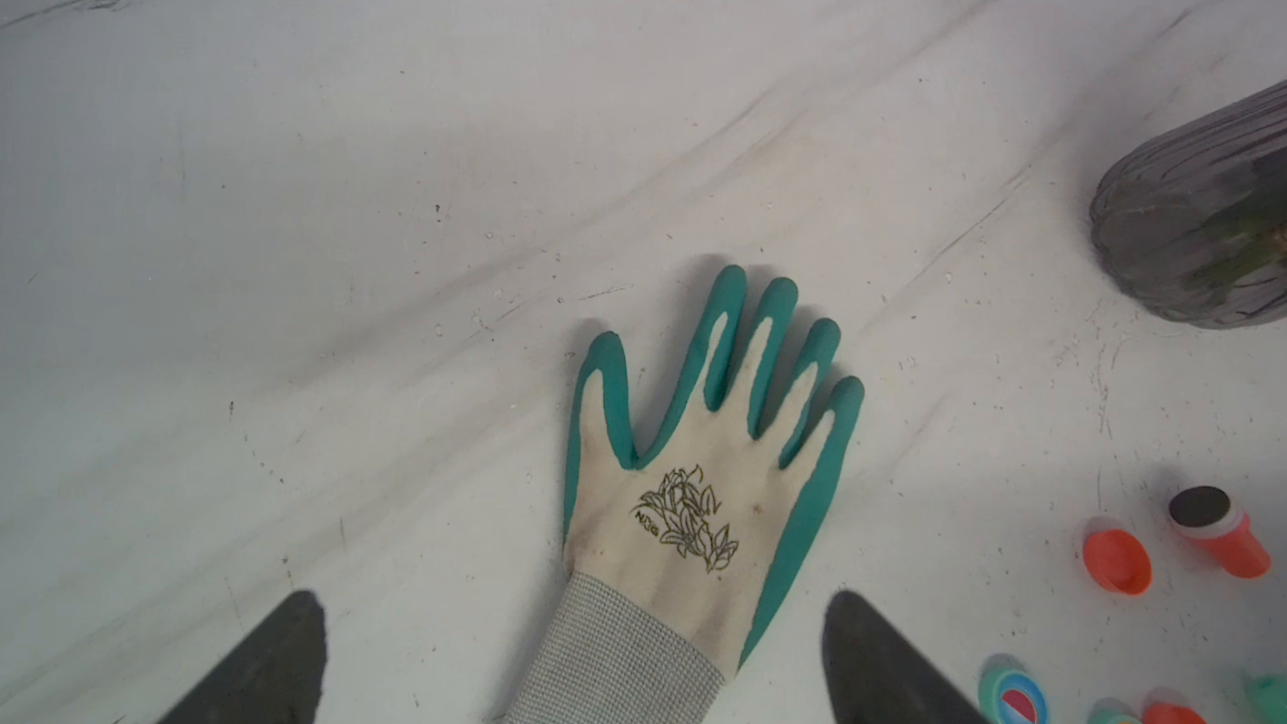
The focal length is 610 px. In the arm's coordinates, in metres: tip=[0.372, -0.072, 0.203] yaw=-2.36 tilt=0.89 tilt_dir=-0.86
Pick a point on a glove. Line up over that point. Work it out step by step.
Glove: at (690, 525)
Spot straight below the gripper: (548, 593)
Error right in the picture: about 0.061 m
Error up in the picture: about 0.025 m
Picture right, in the arm's axes = (cos(yaw), sin(yaw)) = (cos(-2.36), sin(-2.36)) = (-0.710, -0.704)
Picture up, in the arm's axes = (-sin(yaw), cos(yaw)) = (0.704, -0.710)
Move = error right * picture right + error up * picture up = 0.061 * (-0.710, -0.704) + 0.025 * (0.704, -0.710) = (-0.026, -0.061) m
New position = tip + move = (0.372, -0.072) + (-0.026, -0.061) = (0.346, -0.133) m
Distance to move = sqrt((-0.026)^2 + (-0.061)^2) = 0.066 m
Lined up before the move (within 0.02 m)? 0.066 >= 0.02, so no
